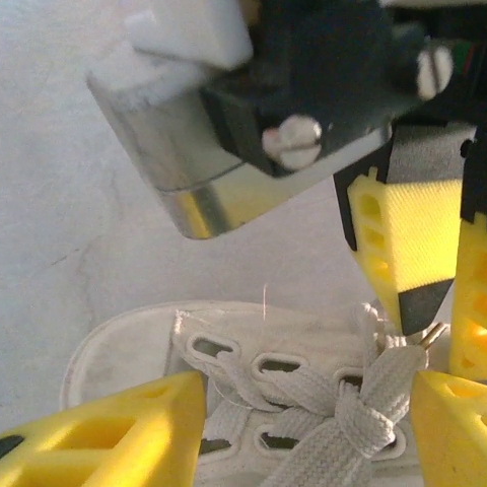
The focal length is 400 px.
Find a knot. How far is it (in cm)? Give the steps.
Location: (365, 426)
Edge pixels: (345, 436), (372, 407)
Size in pixels = sqrt((372 - 345)^2 + (436 - 407)^2) = 40 px
Actual size: about 1.1 cm
Depth = focal length * actual size / size in pixels = 400 * 1.1 / 40 = 11.0 cm
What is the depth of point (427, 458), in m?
0.084
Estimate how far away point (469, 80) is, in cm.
7.9
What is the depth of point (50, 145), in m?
0.281
